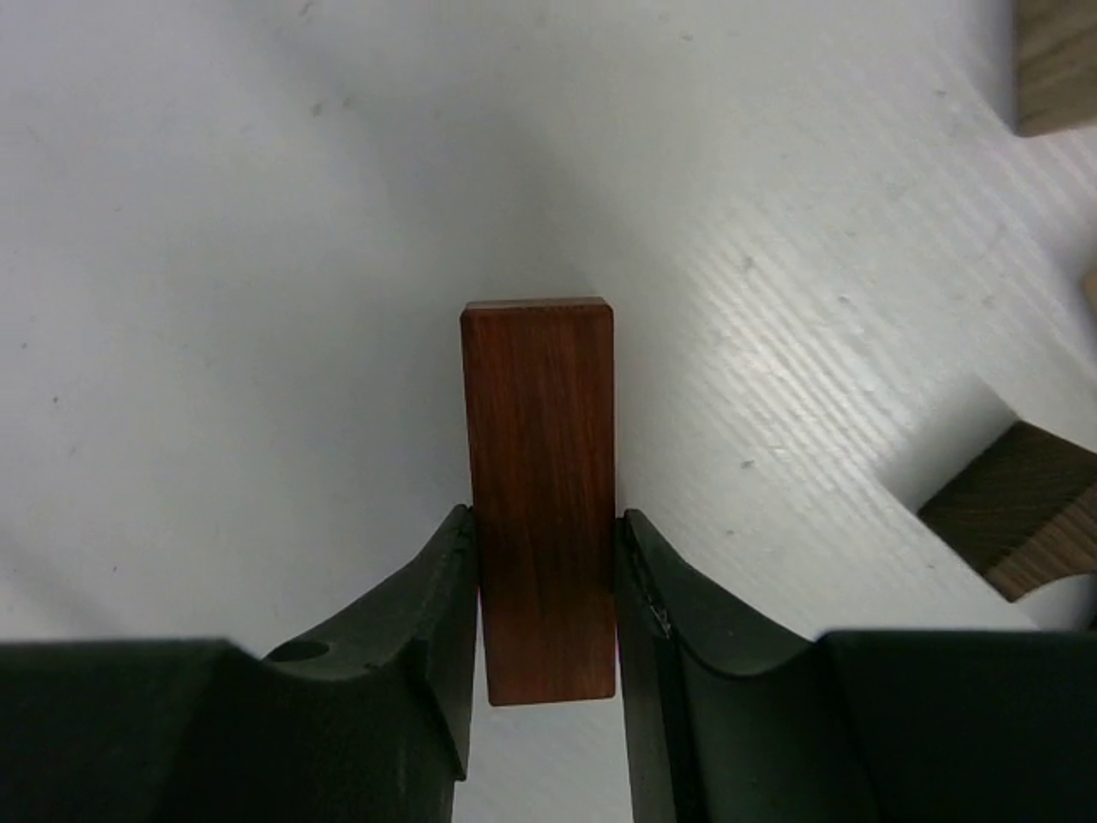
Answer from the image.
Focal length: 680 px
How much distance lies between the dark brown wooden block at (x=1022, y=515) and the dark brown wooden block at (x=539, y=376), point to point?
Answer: About 9.3cm, straight-line.
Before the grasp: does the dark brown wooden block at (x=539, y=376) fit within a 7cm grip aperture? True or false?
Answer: true
